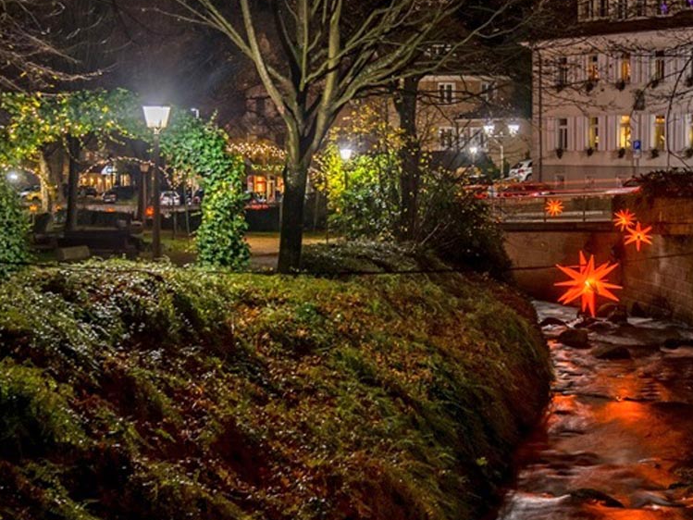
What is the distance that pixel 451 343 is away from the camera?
17.7m

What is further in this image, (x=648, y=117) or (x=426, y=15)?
(x=648, y=117)

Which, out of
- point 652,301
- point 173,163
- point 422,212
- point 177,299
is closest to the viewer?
point 177,299

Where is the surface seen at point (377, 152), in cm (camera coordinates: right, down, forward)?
(76, -258, 2497)

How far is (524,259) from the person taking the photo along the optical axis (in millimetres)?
36042

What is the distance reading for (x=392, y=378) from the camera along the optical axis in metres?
14.6

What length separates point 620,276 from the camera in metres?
35.5

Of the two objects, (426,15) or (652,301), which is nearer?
(426,15)

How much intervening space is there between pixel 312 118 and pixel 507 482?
25.5 feet

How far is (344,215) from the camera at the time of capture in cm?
2514

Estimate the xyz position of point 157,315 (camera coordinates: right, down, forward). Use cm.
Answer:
(-217, 64, 1206)

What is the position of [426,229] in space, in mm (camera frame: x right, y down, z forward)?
(1942, -748, 25150)

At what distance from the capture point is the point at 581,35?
27.5 m

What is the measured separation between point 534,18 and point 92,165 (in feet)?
127

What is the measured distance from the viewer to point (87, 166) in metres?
56.3

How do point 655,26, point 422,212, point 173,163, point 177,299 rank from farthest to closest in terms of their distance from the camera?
point 655,26 → point 422,212 → point 173,163 → point 177,299

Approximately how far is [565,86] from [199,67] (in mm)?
18865

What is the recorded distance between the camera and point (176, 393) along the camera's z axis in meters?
10.6

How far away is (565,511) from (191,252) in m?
16.5

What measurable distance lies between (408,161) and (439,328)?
7122 mm

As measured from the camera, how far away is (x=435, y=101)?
84.9 ft

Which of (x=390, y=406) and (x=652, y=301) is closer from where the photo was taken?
(x=390, y=406)

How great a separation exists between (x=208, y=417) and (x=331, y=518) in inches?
65.2
